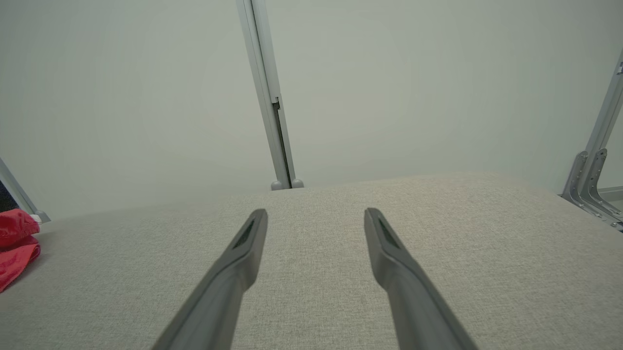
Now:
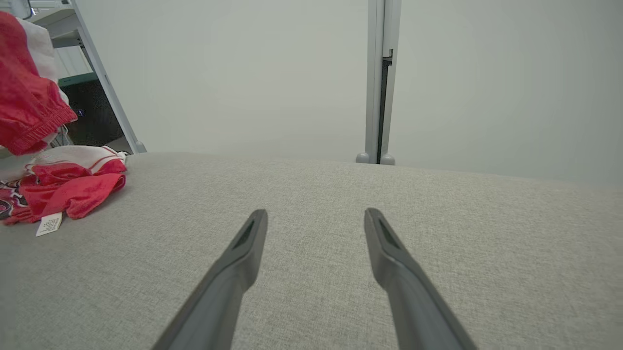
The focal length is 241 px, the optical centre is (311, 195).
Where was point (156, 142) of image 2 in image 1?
[60, 208]
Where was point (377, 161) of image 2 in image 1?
[290, 186]
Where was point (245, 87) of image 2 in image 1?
[152, 140]
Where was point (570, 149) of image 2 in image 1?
[421, 152]
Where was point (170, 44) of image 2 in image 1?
[65, 109]
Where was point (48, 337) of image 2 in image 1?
out of view
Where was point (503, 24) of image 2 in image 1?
[351, 72]
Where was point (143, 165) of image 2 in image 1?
[54, 233]
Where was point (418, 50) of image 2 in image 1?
[297, 96]
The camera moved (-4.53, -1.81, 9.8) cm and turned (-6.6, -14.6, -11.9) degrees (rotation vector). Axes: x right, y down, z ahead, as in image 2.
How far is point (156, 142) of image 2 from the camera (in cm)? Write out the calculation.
Match in image 1: (60, 208)
Lens distortion: too large to triangulate
Estimated depth ≈ 101.5 cm
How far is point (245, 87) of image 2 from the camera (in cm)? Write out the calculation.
Match in image 1: (152, 140)
Lens distortion: small
With the camera's turn undone = (152, 140) rotated by (6.6, 14.6, 11.9) degrees = (240, 95)
Shift in y = 95 − 87 = 8 px, too small to triangulate
Estimated depth ≈ 73.7 cm
